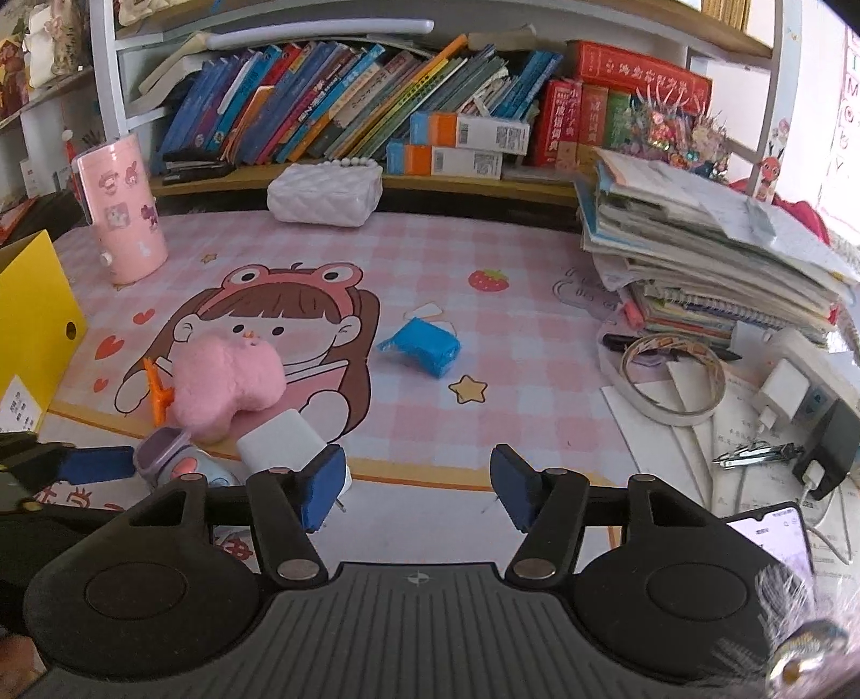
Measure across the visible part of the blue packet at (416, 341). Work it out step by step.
Actual span ≈ 4.2 cm
Opposite edges: (397, 332), (453, 360)
Span in the image = √((453 - 397)² + (360 - 332)²) = 63 px
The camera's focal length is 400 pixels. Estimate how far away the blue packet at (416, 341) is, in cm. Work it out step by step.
Distance = focal length · actual span / span in the image = 400 · 4.2 / 63 = 26.7 cm
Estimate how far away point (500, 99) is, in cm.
43.7
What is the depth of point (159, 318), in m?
0.320
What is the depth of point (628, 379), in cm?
25.6
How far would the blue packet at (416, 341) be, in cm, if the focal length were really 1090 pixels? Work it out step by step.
Distance = focal length · actual span / span in the image = 1090 · 4.2 / 63 = 72.7 cm
